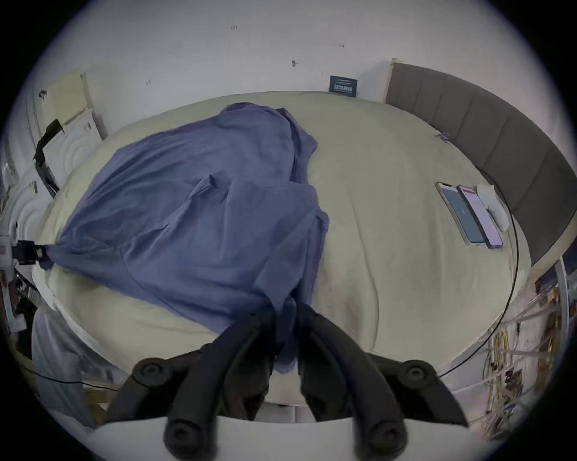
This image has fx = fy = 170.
How far back from the lens is the spot at (147, 202), in meters? Digits only.
Answer:
0.199
How far back from the lens is the spot at (396, 223), in meters? Digits only.
Answer:
0.190
How far back from the lens is the spot at (347, 177), in meters? Digits only.
Answer:
0.238
How far back from the lens is the spot at (300, 200), in meters? Digits only.
Answer:
0.191
How far back from the lens is the spot at (325, 260), in meters? Digits only.
Answer:
0.164
